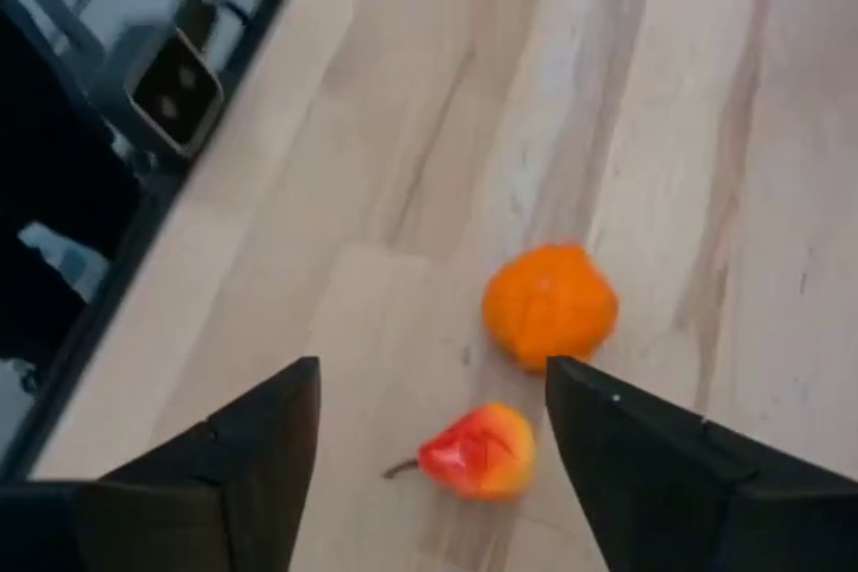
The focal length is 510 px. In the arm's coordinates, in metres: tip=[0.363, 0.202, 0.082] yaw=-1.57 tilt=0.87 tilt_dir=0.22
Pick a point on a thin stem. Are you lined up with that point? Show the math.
Thin stem: at (401, 467)
Spot straight below the gripper: (461, 428)
Gap right in the image ≈ -0.024 m
Gap up in the image ≈ -0.008 m
Image right, in the arm's axes = (cos(yaw), sin(yaw)) = (cos(-1.57), sin(-1.57)) = (0.001, -1.000)
Image up, in the arm's axes = (-sin(yaw), cos(yaw)) = (1.000, 0.001)
Move = gap right × image right + gap up × image up = -0.024 × (0.001, -1.000) + (-0.008) × (1.000, 0.001) = (-0.008, 0.024) m
New position = tip + move = (0.363, 0.202) + (-0.008, 0.024) = (0.355, 0.226) m
Distance to move = √((-0.008)² + 0.024²) = 0.025 m
Lined up (within 0.02 m)? 0.025 ≥ 0.02, so no
